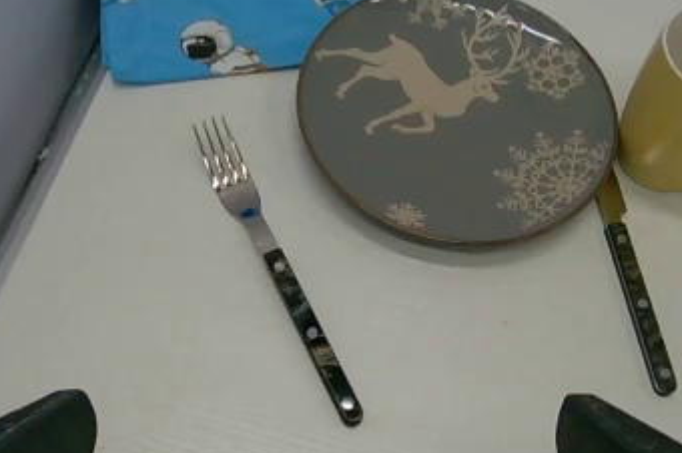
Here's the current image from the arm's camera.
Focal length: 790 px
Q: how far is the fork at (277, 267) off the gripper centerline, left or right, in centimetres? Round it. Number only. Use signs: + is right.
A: -4
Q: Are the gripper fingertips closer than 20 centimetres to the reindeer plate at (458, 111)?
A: No
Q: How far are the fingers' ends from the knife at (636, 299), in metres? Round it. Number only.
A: 0.37
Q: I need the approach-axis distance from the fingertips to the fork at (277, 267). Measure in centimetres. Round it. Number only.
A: 24
